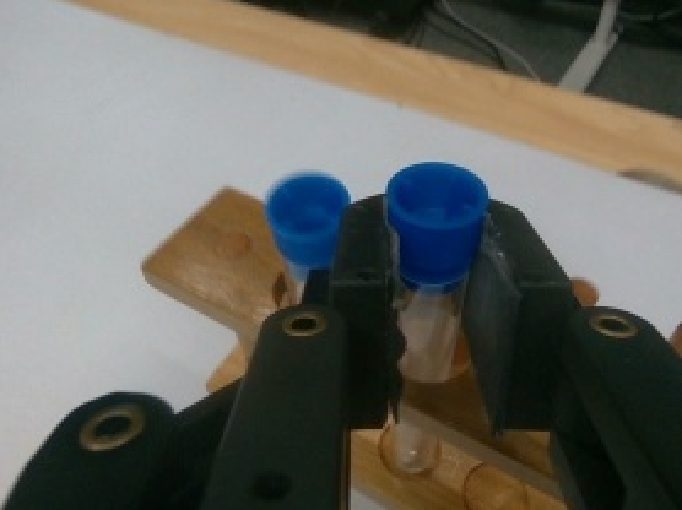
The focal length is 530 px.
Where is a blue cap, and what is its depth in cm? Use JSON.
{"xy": [435, 192], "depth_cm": 8.2}
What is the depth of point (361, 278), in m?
0.07
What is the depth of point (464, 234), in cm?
7.6
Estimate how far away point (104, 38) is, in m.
0.40
